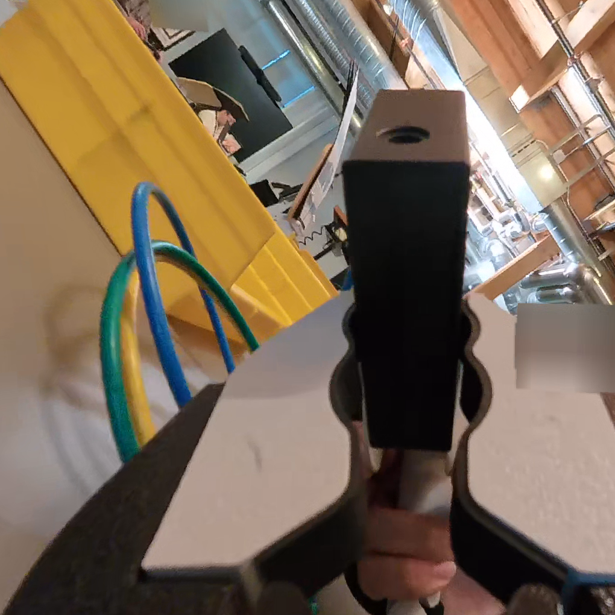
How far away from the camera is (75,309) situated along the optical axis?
0.872 ft

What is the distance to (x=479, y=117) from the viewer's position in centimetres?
373.8

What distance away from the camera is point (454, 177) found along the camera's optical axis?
91 millimetres

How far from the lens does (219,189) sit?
0.371m

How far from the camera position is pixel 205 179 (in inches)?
14.79

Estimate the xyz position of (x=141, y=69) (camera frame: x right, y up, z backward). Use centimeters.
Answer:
(-11.1, 17.3, -40.5)

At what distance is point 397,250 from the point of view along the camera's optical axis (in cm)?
10.3

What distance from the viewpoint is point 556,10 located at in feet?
11.326

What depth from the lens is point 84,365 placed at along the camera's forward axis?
0.236 metres

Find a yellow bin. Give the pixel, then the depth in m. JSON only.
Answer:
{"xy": [132, 111], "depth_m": 0.402}

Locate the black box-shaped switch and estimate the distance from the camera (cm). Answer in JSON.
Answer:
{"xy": [404, 261], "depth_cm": 10.4}
